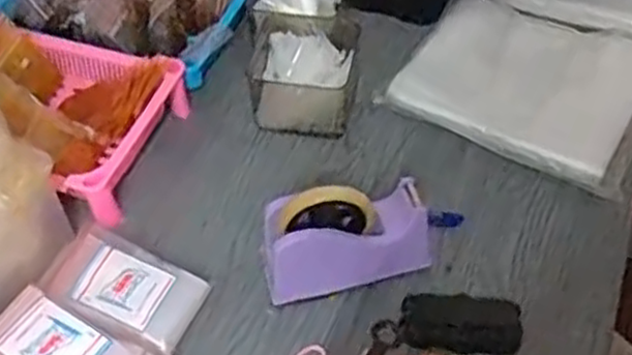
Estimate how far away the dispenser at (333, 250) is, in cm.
71.5
